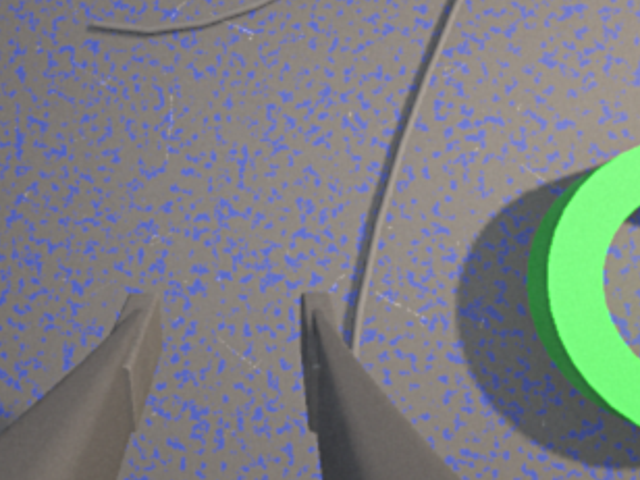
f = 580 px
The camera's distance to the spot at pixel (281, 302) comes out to 25 cm.
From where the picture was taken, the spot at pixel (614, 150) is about 26 cm away.
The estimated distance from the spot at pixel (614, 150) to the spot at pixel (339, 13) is 13 cm.
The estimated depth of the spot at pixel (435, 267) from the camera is 25 cm.
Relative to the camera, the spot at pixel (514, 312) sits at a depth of 25 cm.
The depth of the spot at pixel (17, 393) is 25 cm.
